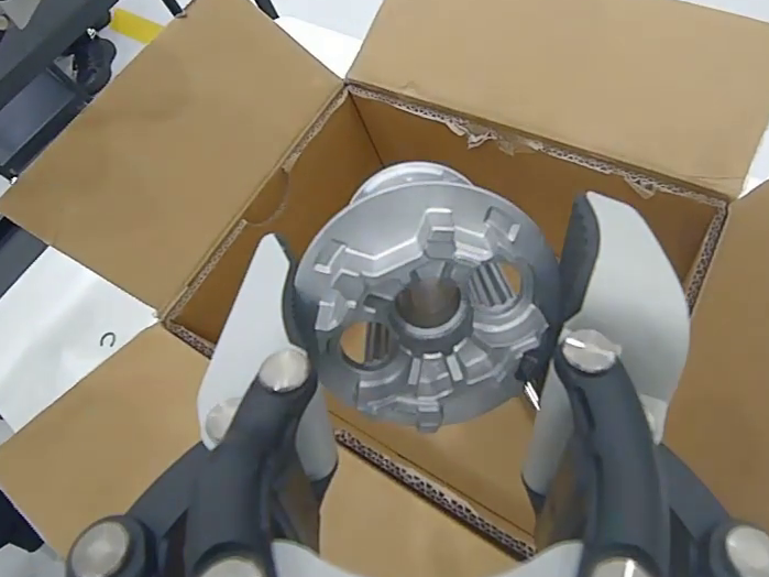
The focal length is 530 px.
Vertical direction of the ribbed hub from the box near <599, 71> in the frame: down
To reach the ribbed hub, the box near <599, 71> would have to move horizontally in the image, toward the left.
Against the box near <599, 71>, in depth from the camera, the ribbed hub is closer.
